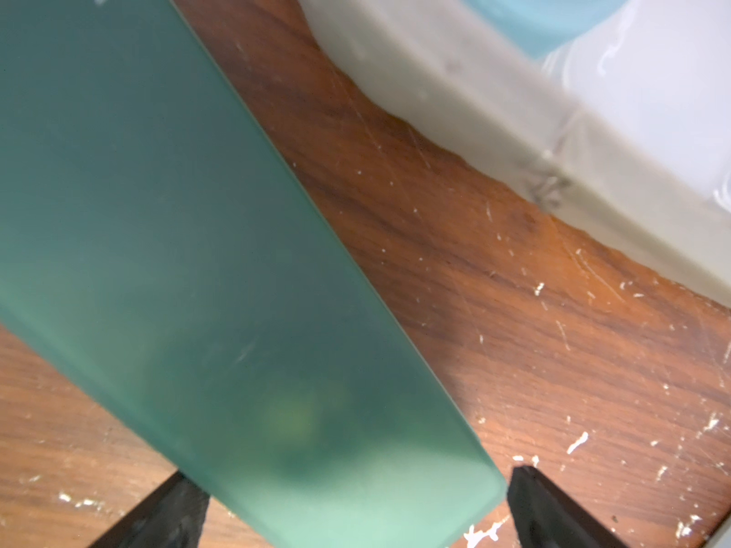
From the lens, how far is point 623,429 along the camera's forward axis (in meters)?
0.156

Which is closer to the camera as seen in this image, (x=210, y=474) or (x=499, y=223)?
(x=210, y=474)

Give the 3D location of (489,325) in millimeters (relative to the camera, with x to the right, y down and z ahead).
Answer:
(49, 20, 122)

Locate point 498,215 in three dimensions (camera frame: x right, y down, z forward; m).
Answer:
(0.048, -0.020, 0.114)

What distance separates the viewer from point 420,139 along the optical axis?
10.2cm

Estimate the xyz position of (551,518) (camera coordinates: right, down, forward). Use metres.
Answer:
(0.042, 0.051, 0.067)

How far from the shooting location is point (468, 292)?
117 millimetres

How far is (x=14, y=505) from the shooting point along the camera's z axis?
0.091 m

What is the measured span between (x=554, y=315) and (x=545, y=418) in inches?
1.86

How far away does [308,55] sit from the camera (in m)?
0.090

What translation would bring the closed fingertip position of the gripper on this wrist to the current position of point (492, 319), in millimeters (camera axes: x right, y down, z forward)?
(53, -38, 30)

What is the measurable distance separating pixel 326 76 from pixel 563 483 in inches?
7.80

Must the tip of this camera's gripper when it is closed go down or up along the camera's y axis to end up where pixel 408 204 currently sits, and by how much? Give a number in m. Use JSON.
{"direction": "up", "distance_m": 0.076}

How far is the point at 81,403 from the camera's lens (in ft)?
0.296

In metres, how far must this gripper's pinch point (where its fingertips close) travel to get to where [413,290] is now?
0.056

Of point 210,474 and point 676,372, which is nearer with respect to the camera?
point 210,474

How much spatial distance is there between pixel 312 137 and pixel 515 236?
0.264 ft

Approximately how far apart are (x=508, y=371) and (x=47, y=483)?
168 mm

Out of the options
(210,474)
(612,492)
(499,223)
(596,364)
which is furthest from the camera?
(612,492)

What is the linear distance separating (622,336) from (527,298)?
0.190 feet

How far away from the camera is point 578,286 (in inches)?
5.11

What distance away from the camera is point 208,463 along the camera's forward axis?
3.08 inches

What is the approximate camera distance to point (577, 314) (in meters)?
0.133

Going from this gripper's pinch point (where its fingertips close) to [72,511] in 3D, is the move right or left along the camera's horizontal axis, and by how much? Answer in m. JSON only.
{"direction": "left", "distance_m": 0.095}

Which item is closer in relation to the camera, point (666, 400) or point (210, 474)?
point (210, 474)

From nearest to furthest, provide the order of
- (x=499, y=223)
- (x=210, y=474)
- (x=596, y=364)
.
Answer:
(x=210, y=474), (x=499, y=223), (x=596, y=364)

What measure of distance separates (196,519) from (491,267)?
4.81 inches
